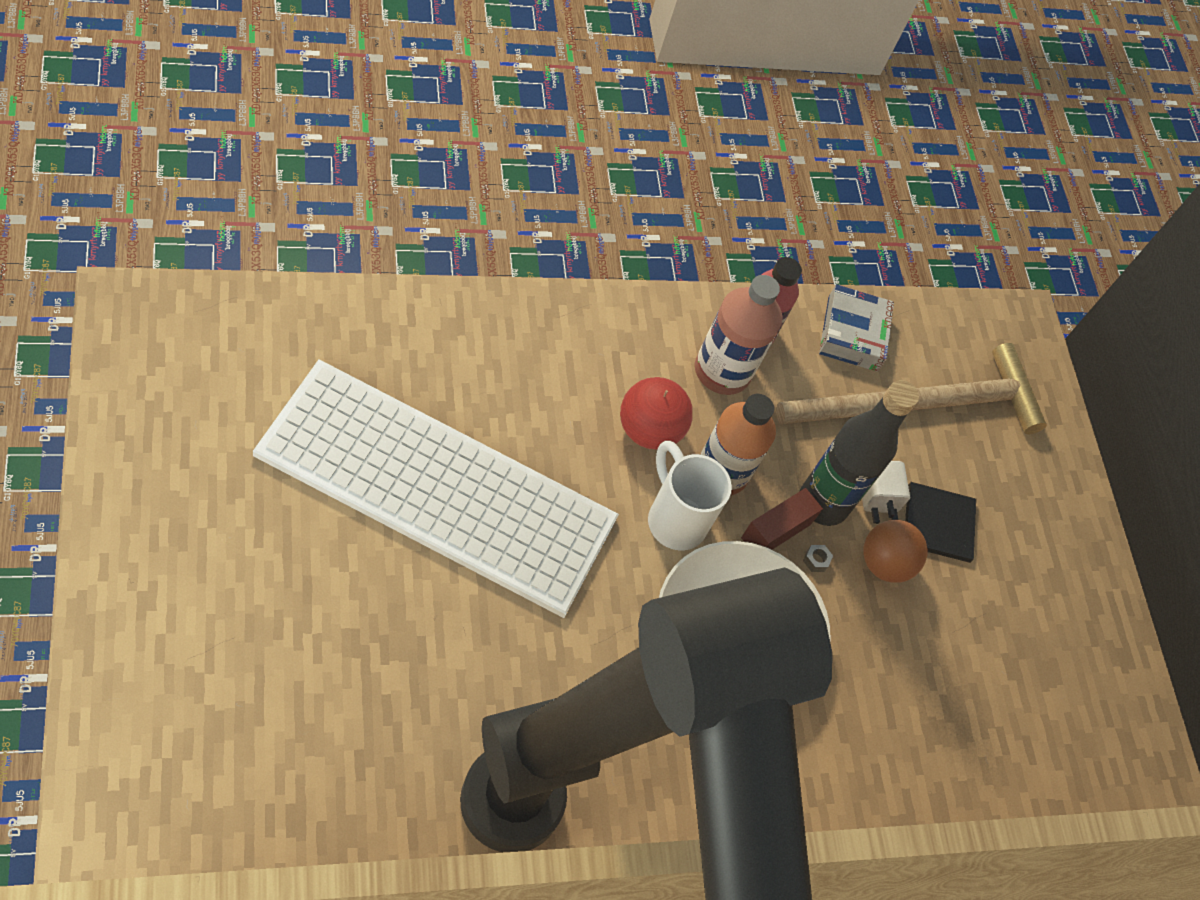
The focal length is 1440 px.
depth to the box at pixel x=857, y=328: 1.67 m
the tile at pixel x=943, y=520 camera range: 1.59 m
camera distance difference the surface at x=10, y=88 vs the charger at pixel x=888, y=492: 0.88 m
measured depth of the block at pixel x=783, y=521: 1.52 m
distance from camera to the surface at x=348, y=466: 1.47 m
